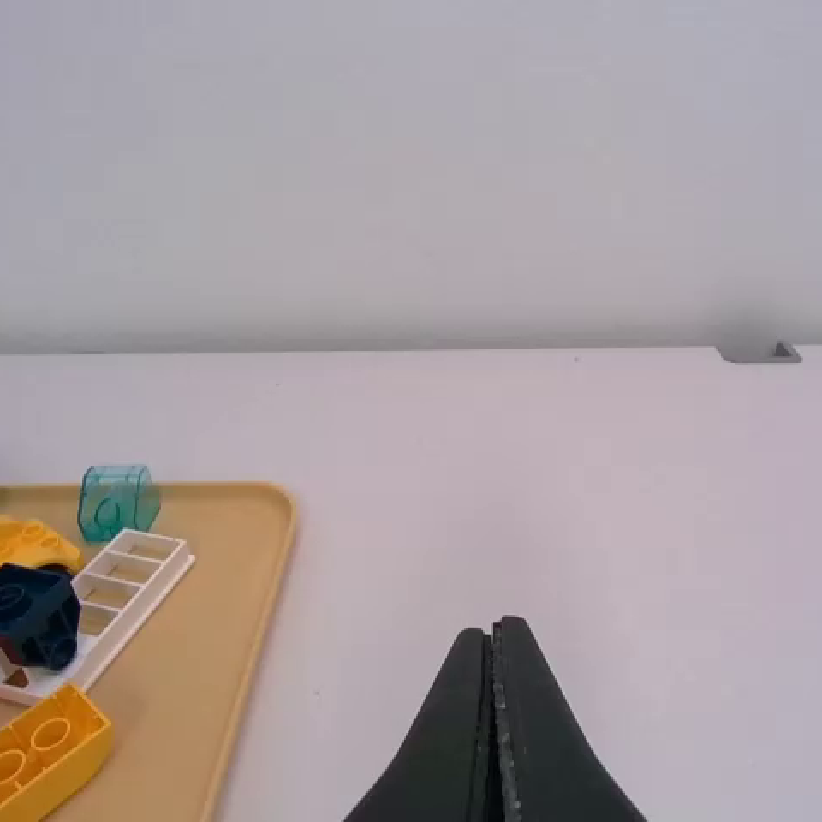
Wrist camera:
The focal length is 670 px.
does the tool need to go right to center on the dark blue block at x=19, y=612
no
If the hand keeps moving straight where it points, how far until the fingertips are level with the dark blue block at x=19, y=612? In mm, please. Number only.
136
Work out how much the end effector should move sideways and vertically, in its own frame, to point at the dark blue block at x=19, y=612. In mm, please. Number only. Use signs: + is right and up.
[-191, -116]
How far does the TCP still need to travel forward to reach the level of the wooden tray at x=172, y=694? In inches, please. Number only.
5.4
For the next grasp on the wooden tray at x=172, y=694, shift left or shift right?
left
